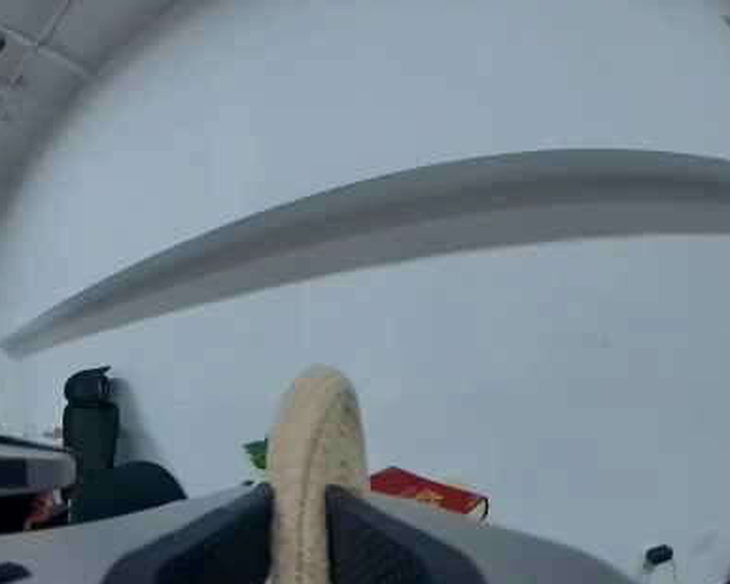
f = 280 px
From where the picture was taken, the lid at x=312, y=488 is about 0.086 m away.
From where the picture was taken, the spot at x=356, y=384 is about 0.755 m away.
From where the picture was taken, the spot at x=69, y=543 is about 0.026 m away.
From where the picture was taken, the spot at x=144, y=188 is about 0.836 m away.
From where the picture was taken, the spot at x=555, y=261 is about 0.729 m away.
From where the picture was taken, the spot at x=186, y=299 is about 0.909 m away.
